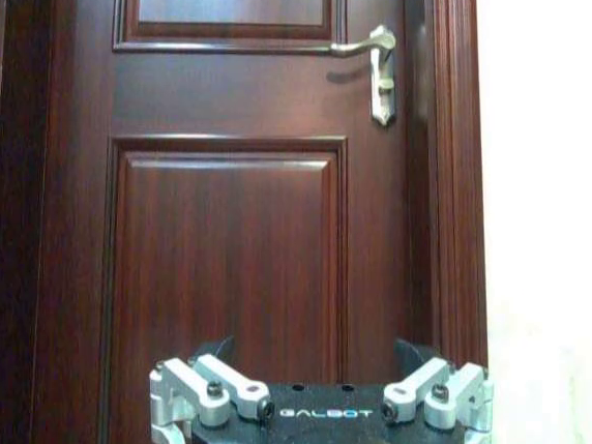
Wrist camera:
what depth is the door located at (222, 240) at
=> about 626 millimeters
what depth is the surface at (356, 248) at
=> about 623 millimeters
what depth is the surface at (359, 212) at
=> about 629 millimeters
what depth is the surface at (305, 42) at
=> about 660 millimeters
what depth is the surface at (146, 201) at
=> about 631 millimeters
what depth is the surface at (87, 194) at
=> about 629 millimeters
